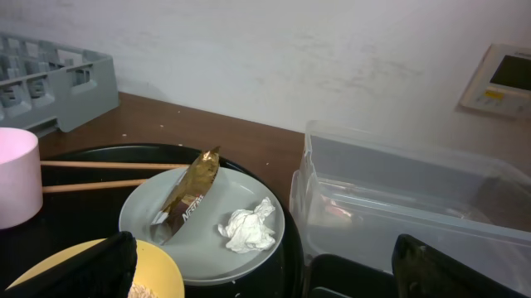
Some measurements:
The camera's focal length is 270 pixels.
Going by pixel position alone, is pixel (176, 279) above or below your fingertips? below
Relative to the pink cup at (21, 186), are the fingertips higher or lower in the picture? lower
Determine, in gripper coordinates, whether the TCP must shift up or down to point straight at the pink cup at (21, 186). down
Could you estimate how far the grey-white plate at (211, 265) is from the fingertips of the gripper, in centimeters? 20.4 cm
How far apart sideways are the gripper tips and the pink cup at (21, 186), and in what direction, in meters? 0.237 m left
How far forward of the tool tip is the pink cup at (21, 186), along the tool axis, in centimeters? 14.7 cm
